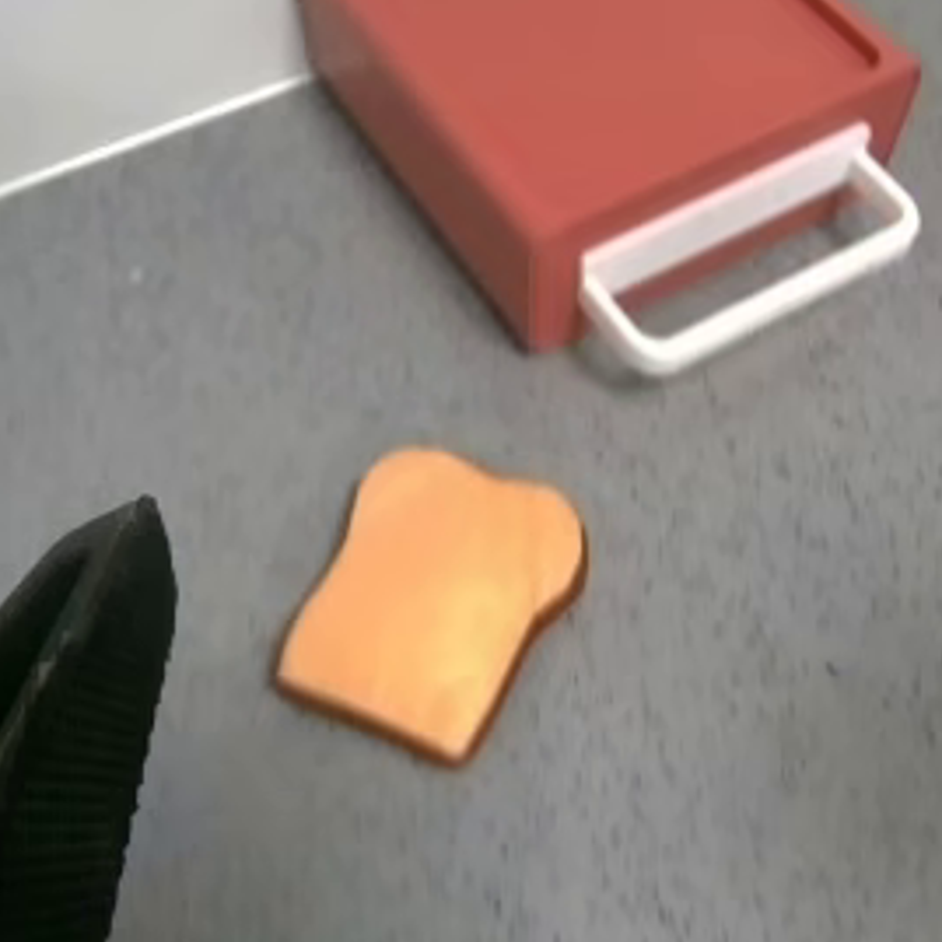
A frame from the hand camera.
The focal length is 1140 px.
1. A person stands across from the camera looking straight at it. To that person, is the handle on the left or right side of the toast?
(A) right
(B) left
B
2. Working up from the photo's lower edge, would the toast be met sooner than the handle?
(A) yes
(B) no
A
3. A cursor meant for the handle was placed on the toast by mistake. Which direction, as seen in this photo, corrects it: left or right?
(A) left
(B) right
B
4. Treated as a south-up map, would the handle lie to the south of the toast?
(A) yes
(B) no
A
